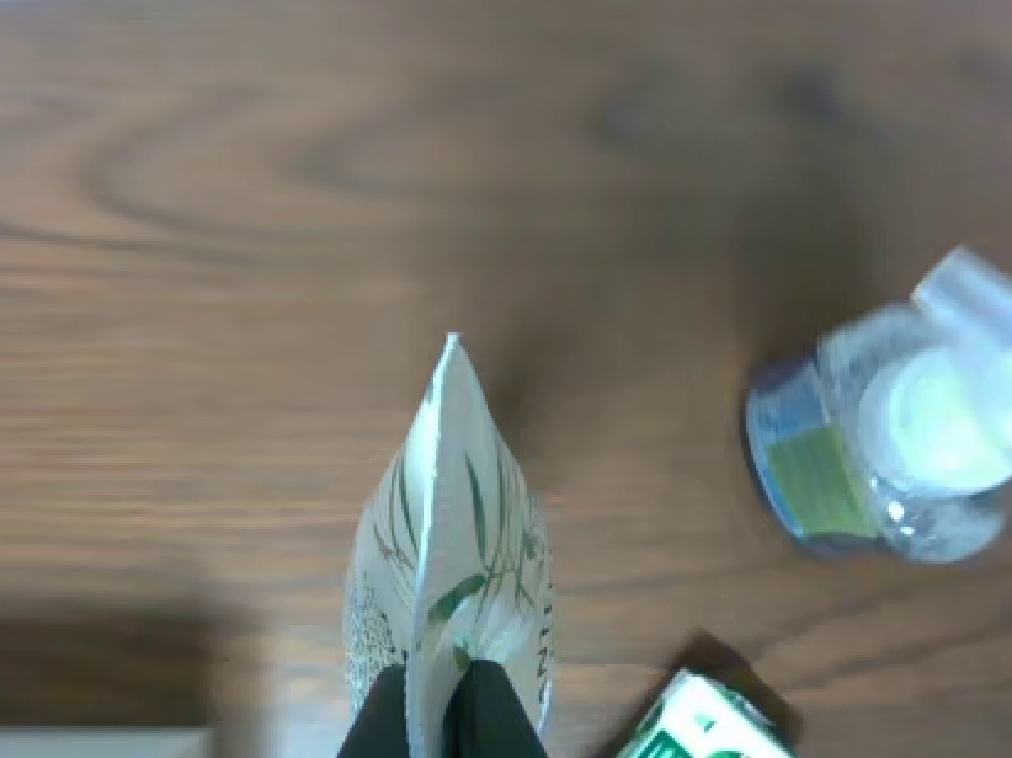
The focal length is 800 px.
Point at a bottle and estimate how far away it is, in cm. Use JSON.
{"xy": [976, 385], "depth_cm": 18.7}
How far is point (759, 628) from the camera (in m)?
0.33
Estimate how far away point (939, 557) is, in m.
0.24
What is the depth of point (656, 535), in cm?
34.2
